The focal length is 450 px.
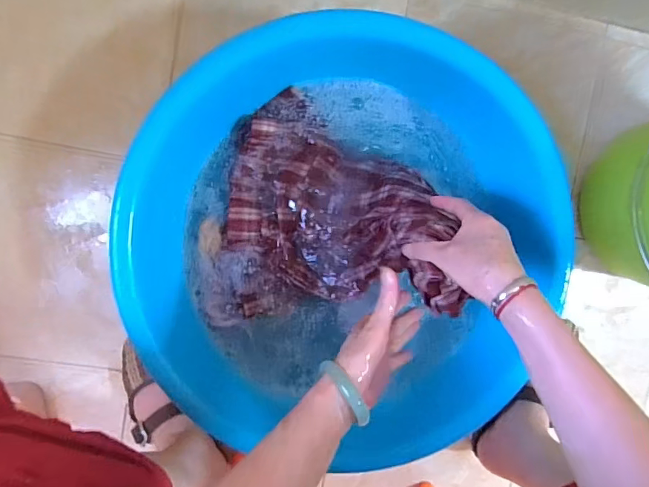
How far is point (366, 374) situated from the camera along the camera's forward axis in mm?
412

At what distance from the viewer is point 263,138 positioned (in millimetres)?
570

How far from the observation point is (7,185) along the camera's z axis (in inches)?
24.94

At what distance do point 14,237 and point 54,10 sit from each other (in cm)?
29.8

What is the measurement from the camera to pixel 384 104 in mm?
580

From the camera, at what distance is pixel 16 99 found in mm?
617

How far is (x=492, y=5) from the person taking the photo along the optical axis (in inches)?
23.63

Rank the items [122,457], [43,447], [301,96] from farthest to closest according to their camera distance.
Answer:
[301,96] > [122,457] > [43,447]

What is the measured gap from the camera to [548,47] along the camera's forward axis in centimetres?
61.3

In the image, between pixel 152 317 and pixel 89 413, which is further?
pixel 89 413

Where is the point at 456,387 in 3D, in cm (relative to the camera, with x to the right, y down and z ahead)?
(16.9, 18.4, 56.9)

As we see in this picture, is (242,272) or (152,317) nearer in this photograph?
(152,317)

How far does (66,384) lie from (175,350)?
25.0 centimetres

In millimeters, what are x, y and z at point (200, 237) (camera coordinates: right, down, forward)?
(-154, -7, 586)

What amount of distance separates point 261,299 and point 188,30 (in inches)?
14.21

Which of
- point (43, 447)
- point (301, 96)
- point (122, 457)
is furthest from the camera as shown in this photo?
point (301, 96)

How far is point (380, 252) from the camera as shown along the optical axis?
0.506 metres

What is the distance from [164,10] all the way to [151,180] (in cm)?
25.9

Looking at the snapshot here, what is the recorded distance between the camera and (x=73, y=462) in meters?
0.354

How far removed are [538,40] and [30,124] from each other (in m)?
0.686

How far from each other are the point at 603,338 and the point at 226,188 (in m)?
0.627

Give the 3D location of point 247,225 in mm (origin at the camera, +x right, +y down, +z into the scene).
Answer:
(-95, -23, 581)
